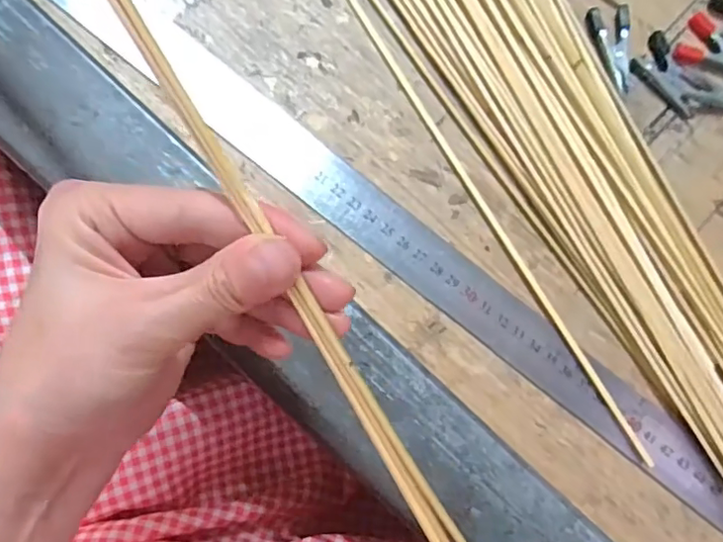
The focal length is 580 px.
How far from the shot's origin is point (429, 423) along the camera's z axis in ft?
0.87

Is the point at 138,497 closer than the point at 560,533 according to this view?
No

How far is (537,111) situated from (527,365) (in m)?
0.12

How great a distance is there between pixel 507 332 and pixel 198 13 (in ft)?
0.70

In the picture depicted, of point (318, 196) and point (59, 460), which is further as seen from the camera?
point (318, 196)

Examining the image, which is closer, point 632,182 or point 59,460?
point 59,460

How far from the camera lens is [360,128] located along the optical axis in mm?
292

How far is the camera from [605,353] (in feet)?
0.95

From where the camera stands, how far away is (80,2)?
27.7 centimetres

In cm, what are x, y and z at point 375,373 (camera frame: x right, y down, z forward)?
(0.5, 4.9, 26.6)

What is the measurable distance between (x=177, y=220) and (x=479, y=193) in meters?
0.16

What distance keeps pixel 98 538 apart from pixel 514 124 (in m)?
0.31

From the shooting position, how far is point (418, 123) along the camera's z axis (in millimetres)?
297

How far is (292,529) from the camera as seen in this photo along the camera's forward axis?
0.38 metres

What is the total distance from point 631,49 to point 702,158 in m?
0.07

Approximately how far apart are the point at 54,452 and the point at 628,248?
10.35 inches

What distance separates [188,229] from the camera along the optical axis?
0.589 feet

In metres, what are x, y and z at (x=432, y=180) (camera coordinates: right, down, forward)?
(0.033, -0.042, 0.293)

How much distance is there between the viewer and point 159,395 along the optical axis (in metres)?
0.20

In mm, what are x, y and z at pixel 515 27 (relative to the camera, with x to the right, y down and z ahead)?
(73, -117, 305)

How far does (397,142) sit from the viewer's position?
0.962 feet

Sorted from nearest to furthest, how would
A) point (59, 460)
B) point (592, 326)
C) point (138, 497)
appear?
point (59, 460) < point (592, 326) < point (138, 497)

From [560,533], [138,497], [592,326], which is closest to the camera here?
[560,533]
